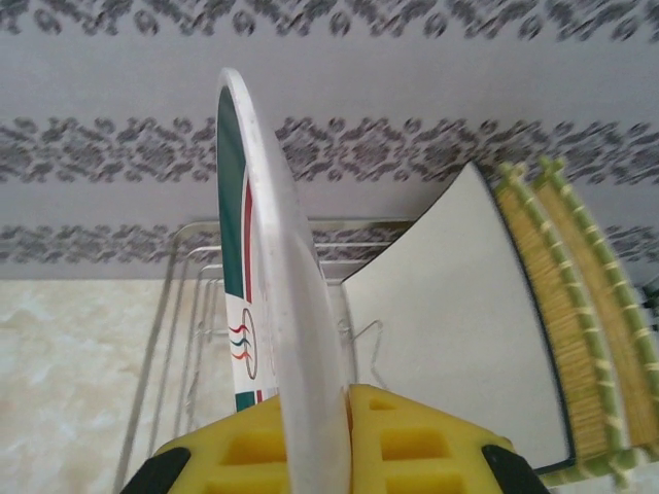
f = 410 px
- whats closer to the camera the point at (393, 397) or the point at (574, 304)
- The point at (393, 397)
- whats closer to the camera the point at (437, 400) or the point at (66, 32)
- The point at (66, 32)
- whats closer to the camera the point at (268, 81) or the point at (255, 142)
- The point at (255, 142)
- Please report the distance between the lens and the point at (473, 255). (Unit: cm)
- 30cm
